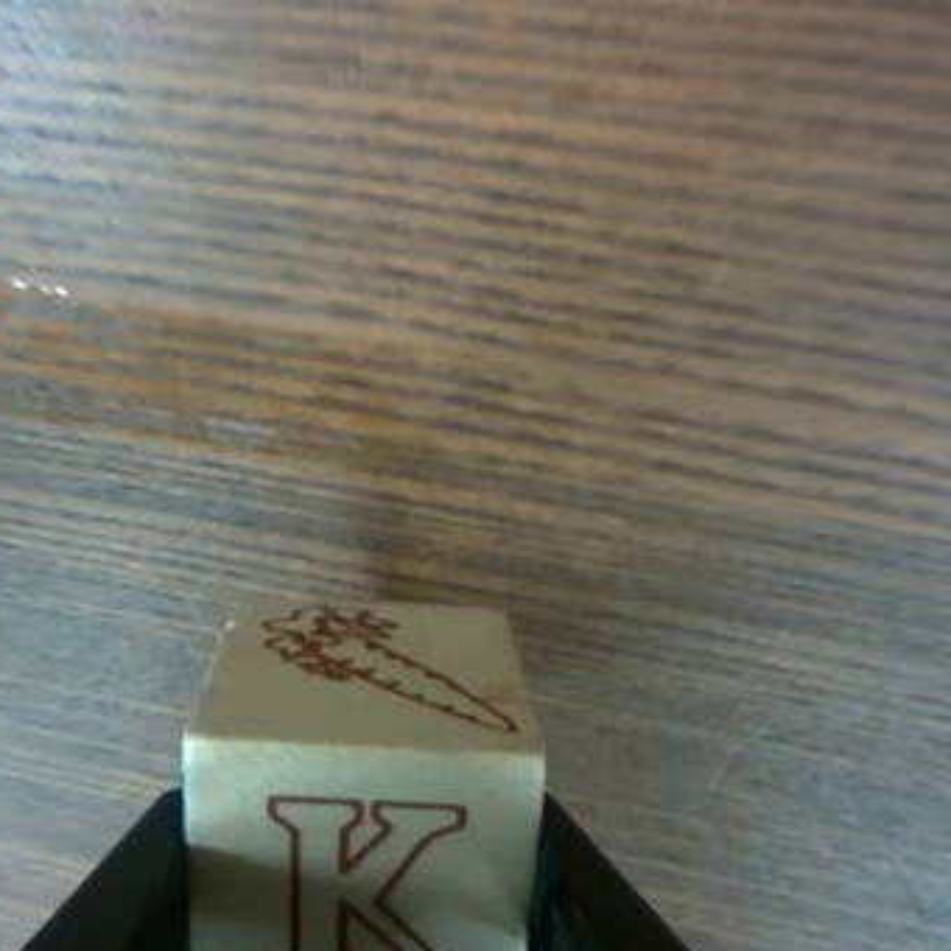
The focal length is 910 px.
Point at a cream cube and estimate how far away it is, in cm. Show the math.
Pixel: (359, 742)
Opposite edges: (184, 800), (542, 808)
Span in pixels = sqrt((542 - 184)^2 + (808 - 800)^2) = 358 px
True span ≈ 3.2 cm
Distance from the camera = focal length * true span / span in pixels = 910 * 3.2 / 358 = 8.1 cm
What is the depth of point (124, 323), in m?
0.11
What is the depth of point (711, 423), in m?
0.11
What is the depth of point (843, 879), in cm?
12.5
